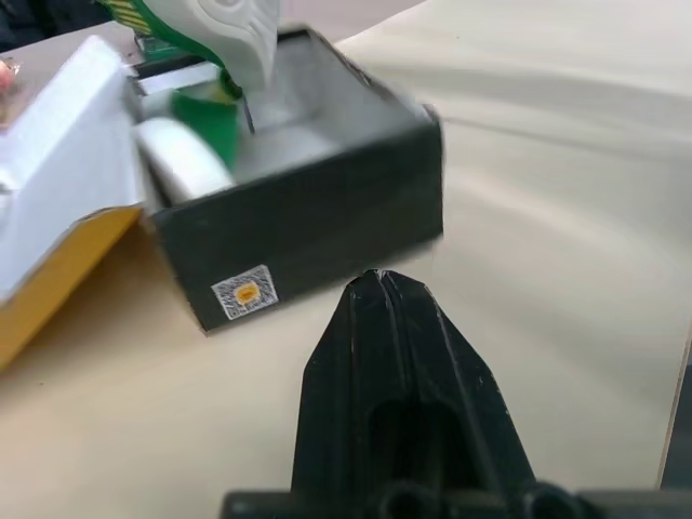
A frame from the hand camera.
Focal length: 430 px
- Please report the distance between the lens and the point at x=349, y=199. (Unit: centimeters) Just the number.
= 18.7
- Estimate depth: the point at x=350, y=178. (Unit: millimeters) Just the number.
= 182
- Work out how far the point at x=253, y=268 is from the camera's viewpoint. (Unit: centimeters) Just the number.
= 18.7
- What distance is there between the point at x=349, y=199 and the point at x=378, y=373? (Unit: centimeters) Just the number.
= 13.1
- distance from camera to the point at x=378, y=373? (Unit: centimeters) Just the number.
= 6.4
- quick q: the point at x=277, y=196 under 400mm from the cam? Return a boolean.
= True
